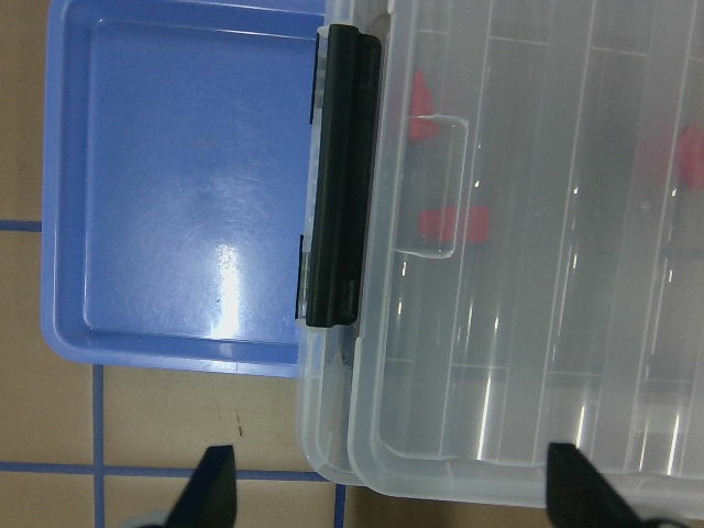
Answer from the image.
(1) Given the spot at pixel 325,213 and the spot at pixel 220,196, return the one closer to the camera.
Solution: The spot at pixel 325,213.
(2) I'd like the distance from the camera to the latch bar at 336,176. Round it. Write numbers in words.
Solution: Thirty centimetres.
(3) Taking depth into account, what's the distance between the latch bar at 336,176 and the spot at pixel 57,375? Round it. Write numbers in words.
Solution: Thirty-six centimetres.
